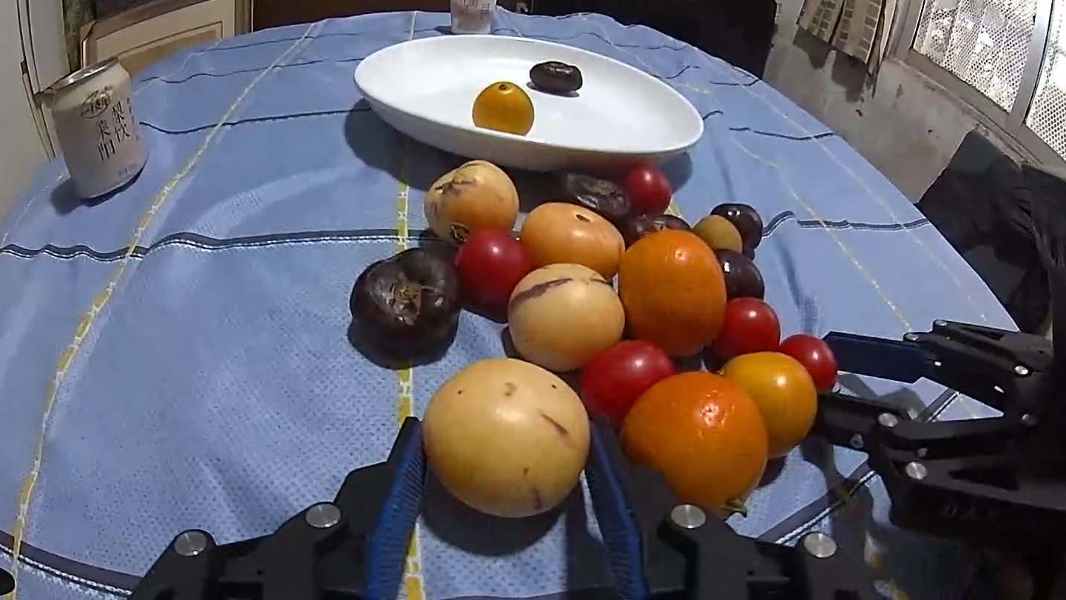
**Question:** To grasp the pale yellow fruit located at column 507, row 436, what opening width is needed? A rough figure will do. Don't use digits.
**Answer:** Four centimetres.

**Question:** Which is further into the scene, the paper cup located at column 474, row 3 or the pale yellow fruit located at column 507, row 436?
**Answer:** The paper cup.

